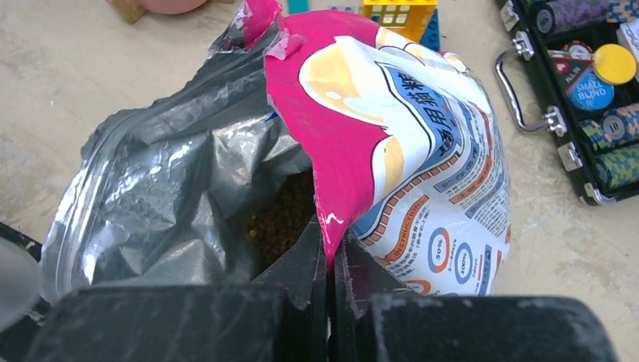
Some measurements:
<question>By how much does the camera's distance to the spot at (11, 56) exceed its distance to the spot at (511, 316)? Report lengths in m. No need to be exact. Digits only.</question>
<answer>0.44</answer>
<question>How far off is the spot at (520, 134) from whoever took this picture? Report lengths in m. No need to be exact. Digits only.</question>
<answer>0.43</answer>
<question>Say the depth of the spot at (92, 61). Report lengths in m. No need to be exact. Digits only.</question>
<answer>0.47</answer>
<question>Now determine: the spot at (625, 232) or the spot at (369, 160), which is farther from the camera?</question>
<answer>spot at (625, 232)</answer>
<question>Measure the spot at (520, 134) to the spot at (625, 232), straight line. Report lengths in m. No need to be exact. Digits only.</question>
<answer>0.16</answer>
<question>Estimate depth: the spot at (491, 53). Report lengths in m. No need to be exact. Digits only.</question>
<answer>0.45</answer>
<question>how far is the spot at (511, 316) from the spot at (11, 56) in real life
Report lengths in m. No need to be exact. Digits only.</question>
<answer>0.61</answer>
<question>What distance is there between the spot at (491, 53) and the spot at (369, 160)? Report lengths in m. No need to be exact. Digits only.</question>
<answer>0.42</answer>
